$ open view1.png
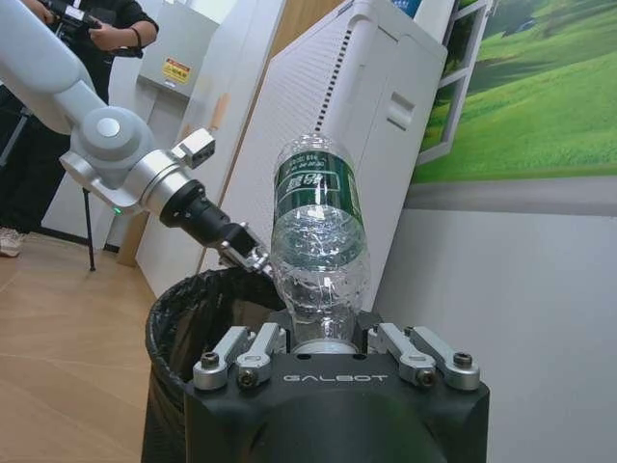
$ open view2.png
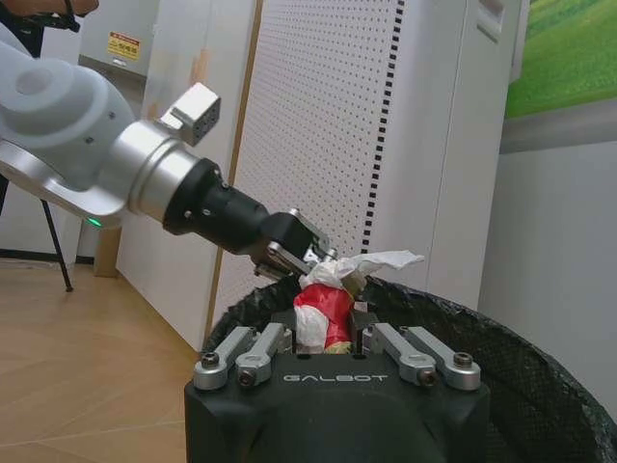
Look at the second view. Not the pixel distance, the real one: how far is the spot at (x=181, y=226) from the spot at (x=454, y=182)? 0.5 m
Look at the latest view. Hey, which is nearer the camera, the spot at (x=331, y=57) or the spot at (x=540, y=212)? the spot at (x=331, y=57)
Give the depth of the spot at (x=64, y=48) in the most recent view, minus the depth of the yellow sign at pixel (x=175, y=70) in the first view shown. -0.6 m
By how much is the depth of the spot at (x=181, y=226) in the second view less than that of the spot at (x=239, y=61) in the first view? 1.3 m
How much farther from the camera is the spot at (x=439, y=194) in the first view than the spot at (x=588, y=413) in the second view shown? 0.9 m
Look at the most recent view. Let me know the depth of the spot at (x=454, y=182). 0.6 m
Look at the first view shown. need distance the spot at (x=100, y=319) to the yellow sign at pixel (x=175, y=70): 2.3 m
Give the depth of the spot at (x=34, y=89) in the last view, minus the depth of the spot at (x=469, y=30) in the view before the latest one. -0.9 m
